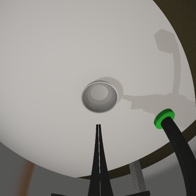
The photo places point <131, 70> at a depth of 0.211 meters.
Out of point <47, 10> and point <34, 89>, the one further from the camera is point <34, 89>.
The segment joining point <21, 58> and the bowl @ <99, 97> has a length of 0.240 meters.
